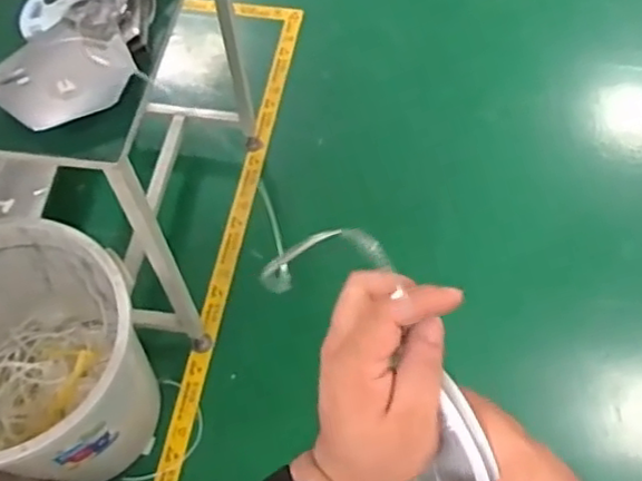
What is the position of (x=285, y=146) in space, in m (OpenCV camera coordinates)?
(-0.095, -0.259, 1.985)

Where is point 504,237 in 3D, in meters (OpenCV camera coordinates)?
(0.499, -0.007, 1.911)

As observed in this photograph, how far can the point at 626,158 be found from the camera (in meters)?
2.002

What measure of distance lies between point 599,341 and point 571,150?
22.72 inches

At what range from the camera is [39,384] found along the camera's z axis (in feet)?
4.975

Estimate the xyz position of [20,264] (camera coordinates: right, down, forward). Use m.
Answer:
(-0.587, 0.048, 1.420)

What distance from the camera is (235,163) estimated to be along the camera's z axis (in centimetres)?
202.6

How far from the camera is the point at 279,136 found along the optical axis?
2.015 m

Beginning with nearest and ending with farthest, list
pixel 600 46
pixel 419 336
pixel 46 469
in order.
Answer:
pixel 419 336, pixel 46 469, pixel 600 46

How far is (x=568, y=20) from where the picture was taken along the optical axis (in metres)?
2.139

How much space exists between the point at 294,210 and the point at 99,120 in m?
0.924

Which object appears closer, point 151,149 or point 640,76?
point 151,149

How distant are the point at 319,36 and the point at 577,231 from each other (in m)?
0.910

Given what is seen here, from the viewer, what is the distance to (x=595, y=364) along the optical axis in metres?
1.692

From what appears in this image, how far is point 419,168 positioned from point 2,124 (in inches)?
45.51

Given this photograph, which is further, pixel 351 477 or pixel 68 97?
pixel 68 97

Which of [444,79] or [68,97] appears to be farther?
[444,79]

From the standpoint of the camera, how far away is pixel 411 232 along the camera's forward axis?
1.962 meters

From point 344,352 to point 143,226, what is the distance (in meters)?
0.901

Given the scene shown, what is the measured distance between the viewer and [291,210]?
6.364 feet

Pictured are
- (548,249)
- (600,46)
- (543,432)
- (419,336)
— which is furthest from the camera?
(600,46)

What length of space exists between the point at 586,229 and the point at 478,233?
0.937ft

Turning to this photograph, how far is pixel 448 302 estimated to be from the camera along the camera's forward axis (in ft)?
1.301
